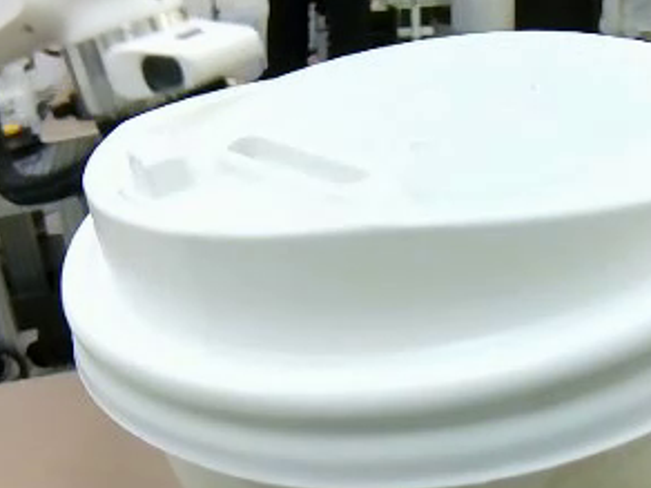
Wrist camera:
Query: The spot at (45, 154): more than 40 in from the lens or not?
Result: yes
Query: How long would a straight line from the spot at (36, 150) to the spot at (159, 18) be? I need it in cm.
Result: It's about 201.5 cm.
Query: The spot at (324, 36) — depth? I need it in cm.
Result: It's roughly 481.2 cm from the lens.
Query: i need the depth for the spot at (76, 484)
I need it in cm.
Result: 78.2 cm, roughly.
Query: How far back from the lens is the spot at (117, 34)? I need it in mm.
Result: About 482 mm.
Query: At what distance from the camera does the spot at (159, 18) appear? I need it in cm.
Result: The camera is 49.5 cm from the spot at (159, 18).
